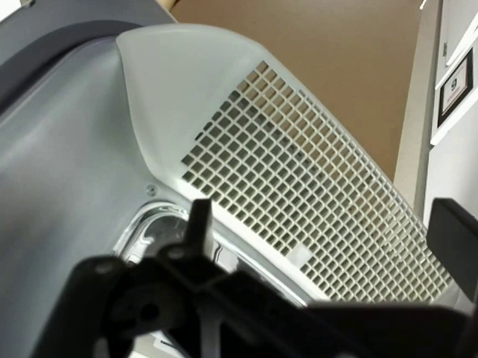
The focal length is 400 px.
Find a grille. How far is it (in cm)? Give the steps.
Position in the image: (286, 171)
Edges: (284, 255), (366, 154)
Span in the image = √((366 − 284)² + (255 − 154)²) = 130 px
Actual span ≈ 11.1 cm
Distance = focal length × actual span / span in the image = 400 × 11.1 / 130 = 34.2 cm
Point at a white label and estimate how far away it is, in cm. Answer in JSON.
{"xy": [456, 85], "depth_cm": 80.7}
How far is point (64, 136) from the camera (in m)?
0.24
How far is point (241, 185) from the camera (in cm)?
31.3
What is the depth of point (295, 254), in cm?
35.1
